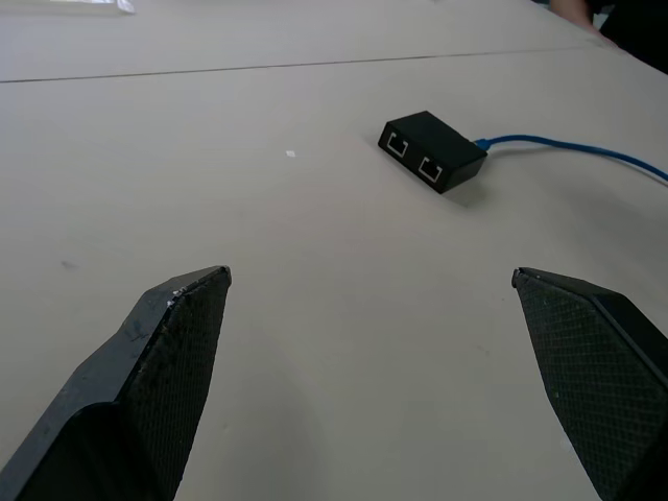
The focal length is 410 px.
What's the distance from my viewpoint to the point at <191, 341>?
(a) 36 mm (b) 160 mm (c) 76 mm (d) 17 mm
c
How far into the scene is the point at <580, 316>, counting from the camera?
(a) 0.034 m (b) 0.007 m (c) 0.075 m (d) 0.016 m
c
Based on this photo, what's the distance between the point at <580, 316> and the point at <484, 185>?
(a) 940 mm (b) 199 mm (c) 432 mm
b
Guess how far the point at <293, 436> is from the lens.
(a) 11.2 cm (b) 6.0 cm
a
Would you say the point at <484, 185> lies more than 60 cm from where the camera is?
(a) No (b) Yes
a
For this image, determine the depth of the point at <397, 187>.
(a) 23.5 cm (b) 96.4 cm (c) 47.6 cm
a
